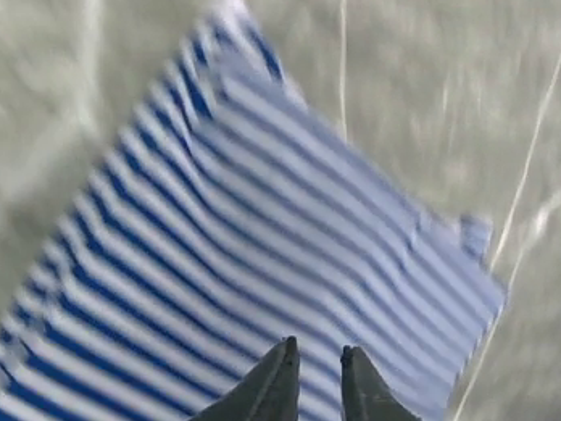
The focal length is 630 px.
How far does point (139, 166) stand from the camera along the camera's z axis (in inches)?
9.33

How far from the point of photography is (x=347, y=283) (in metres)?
0.266

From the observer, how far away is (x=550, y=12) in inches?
14.10

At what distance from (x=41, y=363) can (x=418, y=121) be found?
20.5cm

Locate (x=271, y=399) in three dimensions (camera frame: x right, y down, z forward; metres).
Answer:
(-0.002, 0.037, 0.120)

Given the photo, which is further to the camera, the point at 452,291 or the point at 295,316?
the point at 452,291

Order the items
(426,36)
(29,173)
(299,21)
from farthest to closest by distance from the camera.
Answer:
(426,36) > (299,21) > (29,173)

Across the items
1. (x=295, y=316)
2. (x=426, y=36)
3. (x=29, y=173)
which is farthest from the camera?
(x=426, y=36)

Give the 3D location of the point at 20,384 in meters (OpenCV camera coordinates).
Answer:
(-0.081, 0.054, 0.200)

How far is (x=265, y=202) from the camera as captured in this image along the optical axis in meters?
0.242

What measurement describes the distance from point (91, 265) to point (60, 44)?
7.9 centimetres

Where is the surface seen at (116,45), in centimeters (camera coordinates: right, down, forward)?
(-5.8, -5.9, 24.2)

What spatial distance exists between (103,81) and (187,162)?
42mm

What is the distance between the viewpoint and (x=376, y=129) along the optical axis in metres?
0.302

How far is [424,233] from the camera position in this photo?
31.6 centimetres

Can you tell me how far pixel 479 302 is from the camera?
341 millimetres

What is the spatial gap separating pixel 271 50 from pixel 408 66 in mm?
75

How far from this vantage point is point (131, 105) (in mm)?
245

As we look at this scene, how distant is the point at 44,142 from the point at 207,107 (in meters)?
0.061

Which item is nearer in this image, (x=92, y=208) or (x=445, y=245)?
(x=92, y=208)

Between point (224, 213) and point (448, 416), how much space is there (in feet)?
0.643

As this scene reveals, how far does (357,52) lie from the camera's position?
0.293m

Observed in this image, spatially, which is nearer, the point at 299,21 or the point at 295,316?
the point at 295,316
